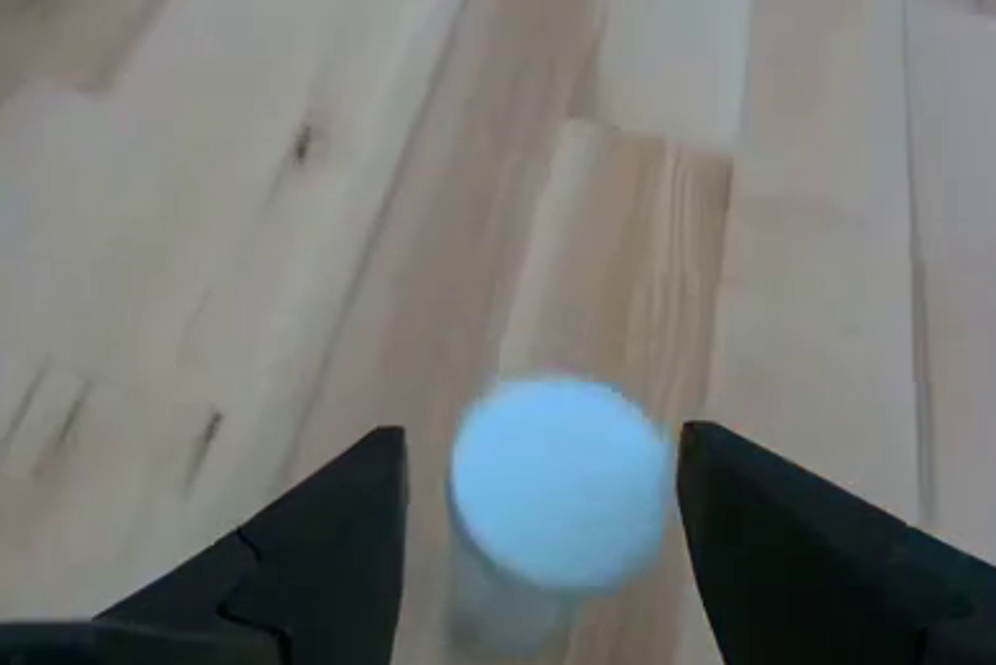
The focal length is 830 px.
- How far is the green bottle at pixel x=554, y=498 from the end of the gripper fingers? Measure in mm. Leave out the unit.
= 19
